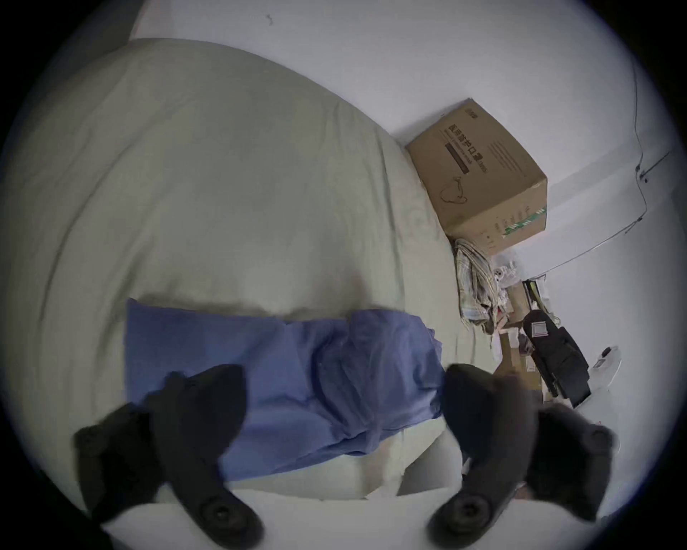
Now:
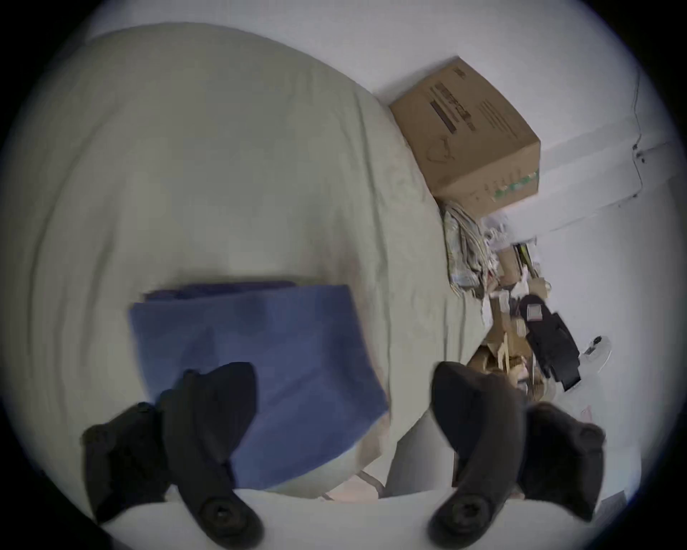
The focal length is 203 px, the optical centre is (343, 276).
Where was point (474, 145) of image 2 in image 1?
[485, 185]
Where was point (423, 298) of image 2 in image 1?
[436, 330]
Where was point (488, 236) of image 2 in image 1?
[499, 274]
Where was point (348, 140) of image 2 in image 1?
[371, 180]
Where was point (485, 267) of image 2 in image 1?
[495, 303]
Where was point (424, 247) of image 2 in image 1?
[438, 283]
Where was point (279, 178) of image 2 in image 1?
[314, 211]
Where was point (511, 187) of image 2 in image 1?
[520, 224]
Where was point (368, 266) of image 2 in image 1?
[388, 297]
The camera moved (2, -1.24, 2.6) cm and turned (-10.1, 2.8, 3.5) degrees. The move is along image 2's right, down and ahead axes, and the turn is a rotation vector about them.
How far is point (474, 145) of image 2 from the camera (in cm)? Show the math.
Same point in image 1: (485, 185)
Lens distortion: too large to triangulate
Depth by eye ≈ 54.5 cm
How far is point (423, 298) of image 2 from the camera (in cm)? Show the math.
Same point in image 1: (436, 330)
Lens distortion: too large to triangulate
Depth by eye ≈ 40.8 cm
